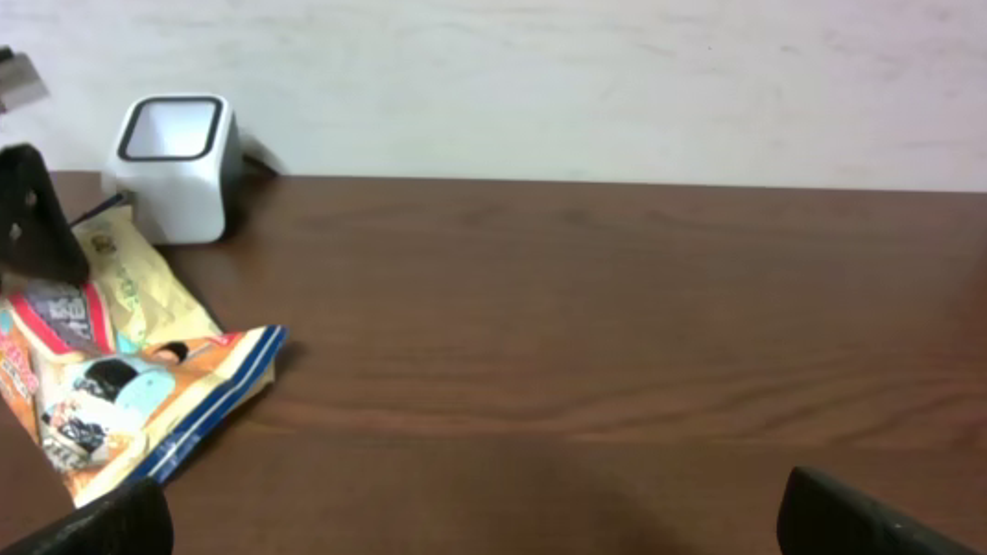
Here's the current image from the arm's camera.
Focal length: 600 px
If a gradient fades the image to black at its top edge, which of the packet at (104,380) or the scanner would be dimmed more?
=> the scanner
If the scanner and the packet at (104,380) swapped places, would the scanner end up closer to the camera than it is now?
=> yes
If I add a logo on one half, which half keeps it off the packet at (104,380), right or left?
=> right
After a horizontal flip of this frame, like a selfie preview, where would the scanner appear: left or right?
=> right
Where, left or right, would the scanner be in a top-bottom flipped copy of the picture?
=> left
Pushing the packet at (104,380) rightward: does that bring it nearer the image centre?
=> yes
